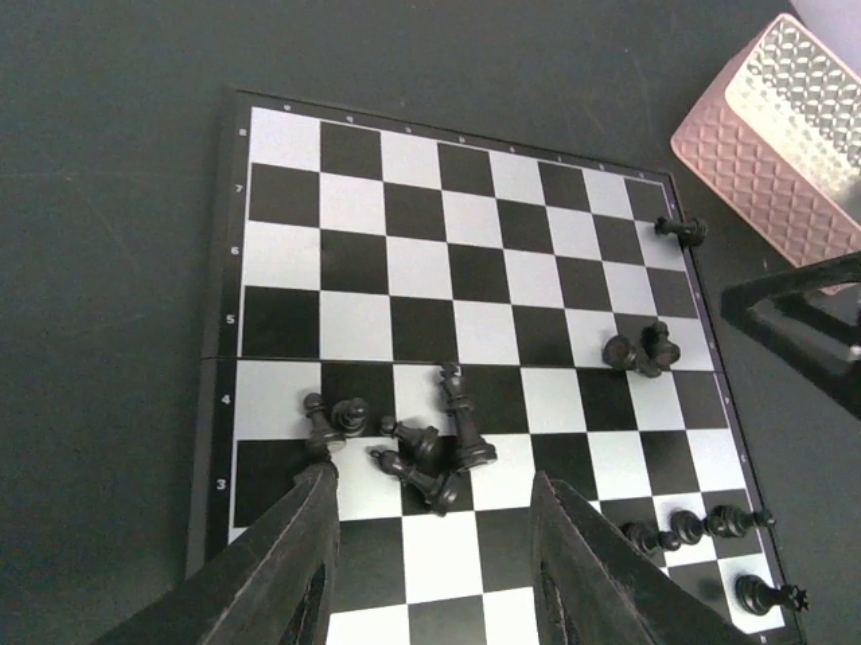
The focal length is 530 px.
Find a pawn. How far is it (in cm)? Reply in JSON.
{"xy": [440, 489], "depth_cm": 20.0}
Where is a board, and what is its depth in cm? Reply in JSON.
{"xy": [386, 247], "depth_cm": 25.1}
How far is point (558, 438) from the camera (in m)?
0.245
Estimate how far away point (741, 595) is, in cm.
24.7
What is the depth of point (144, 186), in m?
0.237
